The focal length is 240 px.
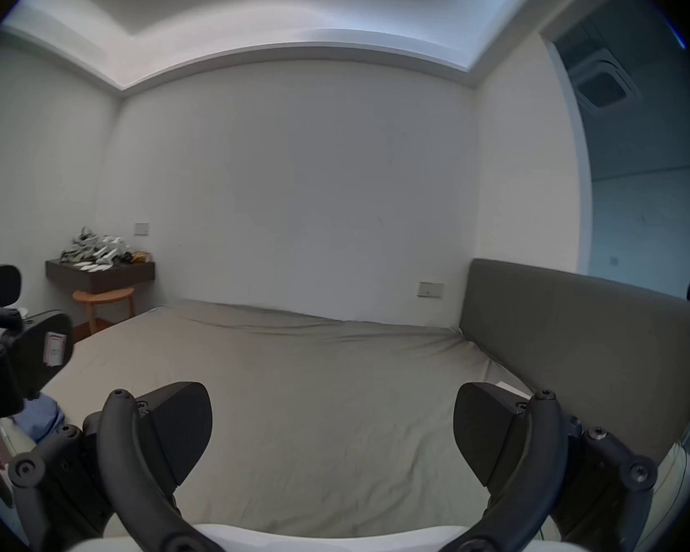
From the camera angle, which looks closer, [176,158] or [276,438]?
[276,438]

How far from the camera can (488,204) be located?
129.2 centimetres

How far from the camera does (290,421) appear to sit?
56.4 cm

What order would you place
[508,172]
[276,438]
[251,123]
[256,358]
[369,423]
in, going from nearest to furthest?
1. [276,438]
2. [369,423]
3. [256,358]
4. [508,172]
5. [251,123]

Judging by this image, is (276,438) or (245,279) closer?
(276,438)

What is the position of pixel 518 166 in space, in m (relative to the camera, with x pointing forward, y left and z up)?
(0.984, -0.966, 0.601)

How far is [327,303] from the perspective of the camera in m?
1.474

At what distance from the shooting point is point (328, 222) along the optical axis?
1.408 m

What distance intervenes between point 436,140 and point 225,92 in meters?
1.569

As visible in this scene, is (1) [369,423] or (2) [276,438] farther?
(1) [369,423]

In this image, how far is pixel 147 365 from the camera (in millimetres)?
627

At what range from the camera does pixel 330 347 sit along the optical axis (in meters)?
1.075

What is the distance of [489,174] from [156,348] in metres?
2.062

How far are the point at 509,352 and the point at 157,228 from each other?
236.2cm

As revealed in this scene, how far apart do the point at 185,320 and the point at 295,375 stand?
76.1 centimetres

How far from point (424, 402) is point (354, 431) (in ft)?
0.940

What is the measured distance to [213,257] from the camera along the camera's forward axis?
1.415 m

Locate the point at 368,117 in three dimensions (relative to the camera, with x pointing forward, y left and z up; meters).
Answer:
(1.316, -0.167, 1.040)

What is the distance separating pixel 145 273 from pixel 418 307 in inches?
76.91

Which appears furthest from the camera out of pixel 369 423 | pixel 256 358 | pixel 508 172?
pixel 508 172

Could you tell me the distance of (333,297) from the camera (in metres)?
1.470

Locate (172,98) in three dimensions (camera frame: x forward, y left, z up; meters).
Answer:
(1.209, 1.405, 1.485)

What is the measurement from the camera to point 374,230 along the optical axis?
55.95 inches
